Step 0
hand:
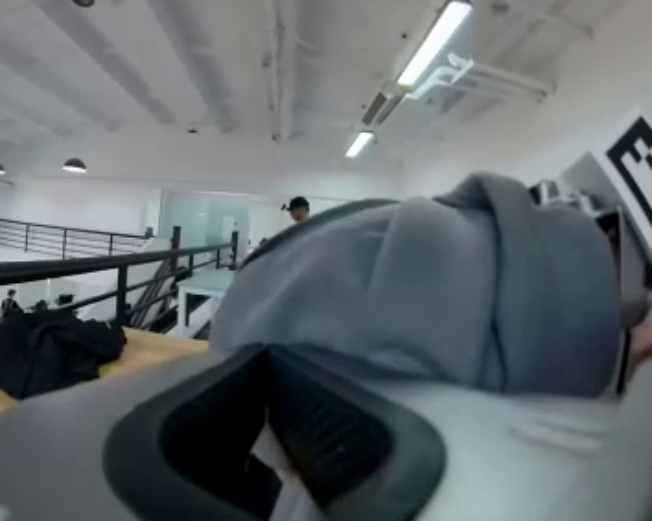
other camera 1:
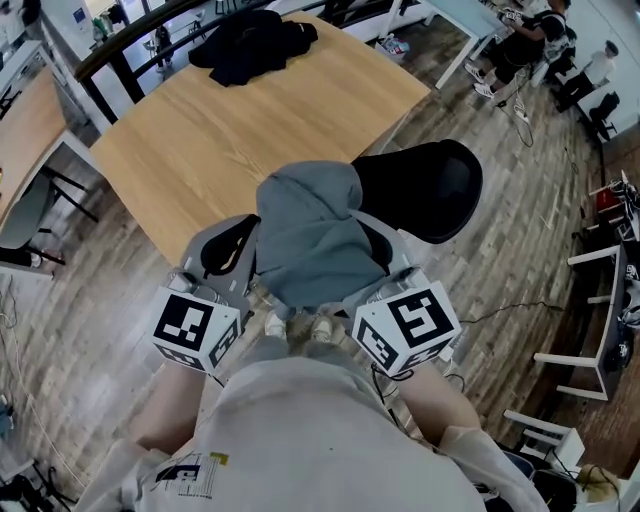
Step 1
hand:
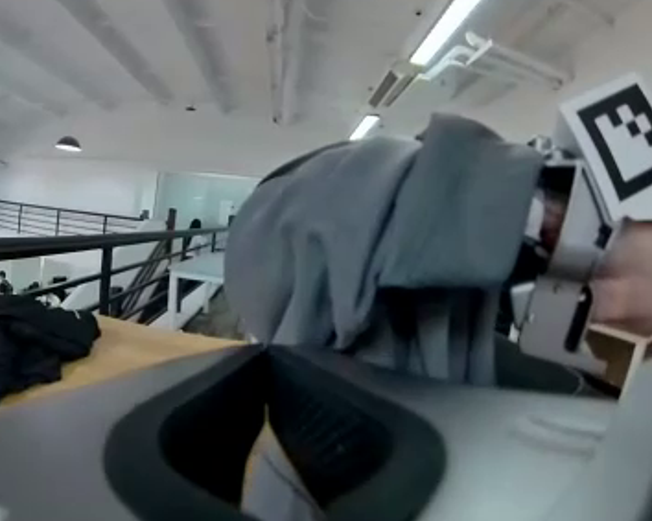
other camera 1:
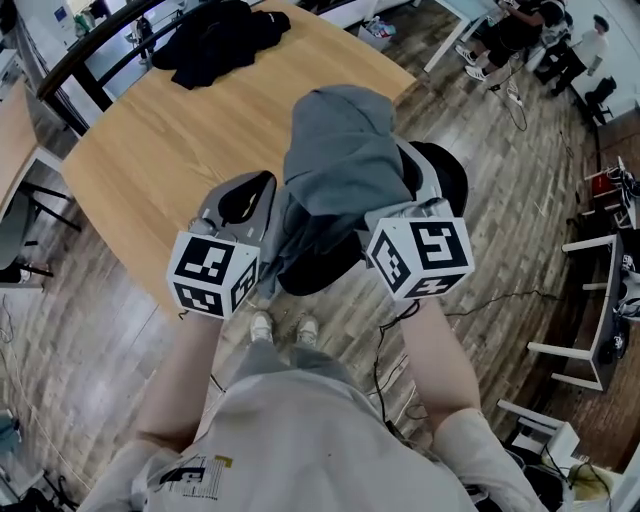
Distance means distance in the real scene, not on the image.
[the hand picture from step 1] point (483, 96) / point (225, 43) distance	373 centimeters.
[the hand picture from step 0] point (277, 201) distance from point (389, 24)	404 centimeters.
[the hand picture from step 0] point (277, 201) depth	573 centimeters.
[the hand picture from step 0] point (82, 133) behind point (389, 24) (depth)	217 centimeters.
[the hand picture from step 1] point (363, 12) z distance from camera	227 centimeters.
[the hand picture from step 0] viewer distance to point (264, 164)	554 centimeters.
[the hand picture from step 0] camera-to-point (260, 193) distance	562 centimeters.
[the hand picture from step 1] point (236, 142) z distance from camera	516 centimeters.
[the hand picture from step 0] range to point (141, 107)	405 centimeters.
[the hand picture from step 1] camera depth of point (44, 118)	389 centimeters.
